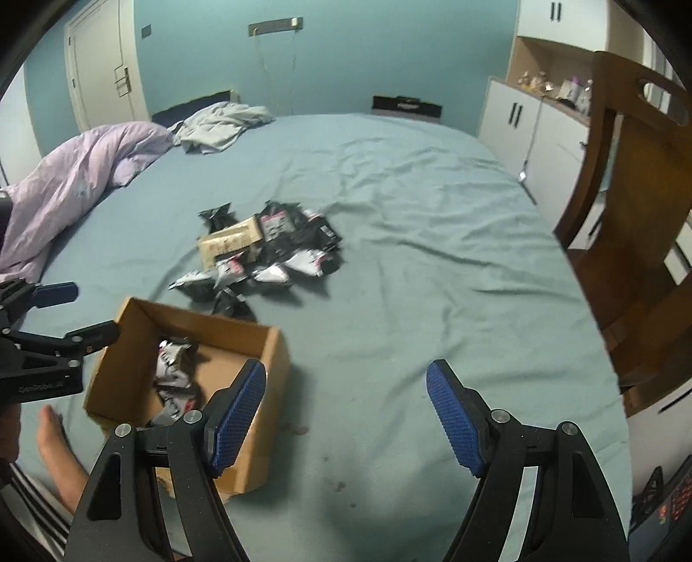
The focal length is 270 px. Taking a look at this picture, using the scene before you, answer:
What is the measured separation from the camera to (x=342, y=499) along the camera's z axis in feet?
0.608

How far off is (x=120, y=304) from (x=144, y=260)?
0.085 metres

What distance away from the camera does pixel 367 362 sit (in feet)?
0.869

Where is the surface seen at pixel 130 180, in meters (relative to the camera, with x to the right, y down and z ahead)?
(-0.610, -0.320, 0.519)

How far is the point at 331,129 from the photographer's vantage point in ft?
2.146

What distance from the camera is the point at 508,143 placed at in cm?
114.0

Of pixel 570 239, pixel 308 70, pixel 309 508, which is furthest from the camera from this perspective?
pixel 308 70

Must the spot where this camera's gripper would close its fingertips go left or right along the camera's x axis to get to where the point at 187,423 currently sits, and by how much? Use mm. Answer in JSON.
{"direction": "left", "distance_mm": 52}

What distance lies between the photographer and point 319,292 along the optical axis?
1.035ft

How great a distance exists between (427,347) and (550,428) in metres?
0.187

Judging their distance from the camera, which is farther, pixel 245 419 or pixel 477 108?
pixel 477 108

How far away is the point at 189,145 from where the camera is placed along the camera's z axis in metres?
0.583

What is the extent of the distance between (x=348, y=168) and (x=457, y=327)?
38.3 centimetres

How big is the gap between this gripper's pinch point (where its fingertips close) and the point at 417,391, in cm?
14.8

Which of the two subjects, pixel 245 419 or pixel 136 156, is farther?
pixel 136 156

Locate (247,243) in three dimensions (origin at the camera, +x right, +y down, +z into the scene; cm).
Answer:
(-12.8, -6.5, 32.4)

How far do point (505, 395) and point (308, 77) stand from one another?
1807mm

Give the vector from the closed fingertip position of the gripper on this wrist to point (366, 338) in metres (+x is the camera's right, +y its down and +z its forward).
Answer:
(0.021, 0.011, 0.152)

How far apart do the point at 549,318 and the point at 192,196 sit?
653mm

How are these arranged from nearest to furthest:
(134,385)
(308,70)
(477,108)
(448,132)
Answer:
(134,385) → (448,132) → (308,70) → (477,108)

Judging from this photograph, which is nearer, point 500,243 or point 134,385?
point 134,385

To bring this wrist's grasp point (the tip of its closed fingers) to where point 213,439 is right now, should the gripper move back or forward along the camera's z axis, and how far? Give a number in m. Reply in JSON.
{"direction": "back", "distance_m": 0.066}

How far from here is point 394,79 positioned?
123.6cm

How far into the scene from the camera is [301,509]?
0.177 meters

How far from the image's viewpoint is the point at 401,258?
34.8 cm

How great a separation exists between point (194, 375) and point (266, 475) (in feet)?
0.428

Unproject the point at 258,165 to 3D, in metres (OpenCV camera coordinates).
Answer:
(-0.191, -0.281, 0.514)
